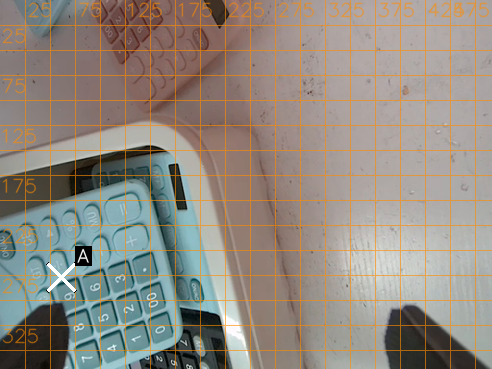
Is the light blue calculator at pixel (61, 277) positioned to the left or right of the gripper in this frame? It's left for the light blue calculator at pixel (61, 277).
